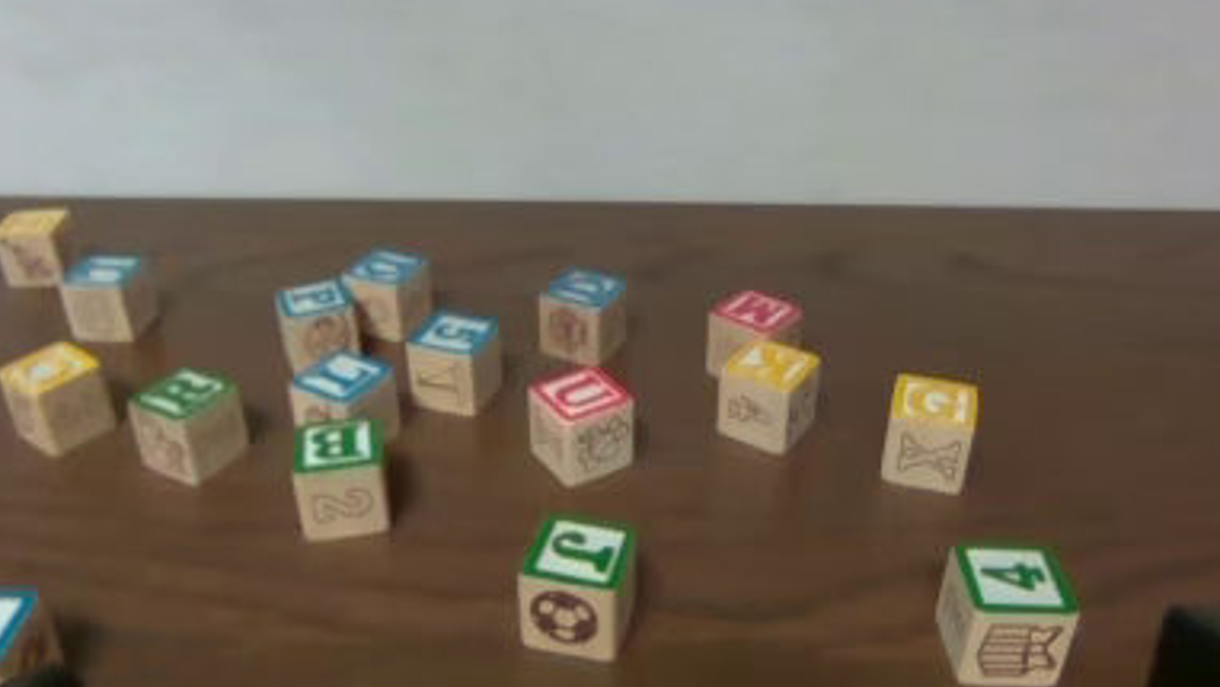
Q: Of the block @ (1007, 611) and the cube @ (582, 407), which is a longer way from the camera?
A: the cube
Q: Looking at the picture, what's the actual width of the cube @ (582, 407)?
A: roughly 39 millimeters
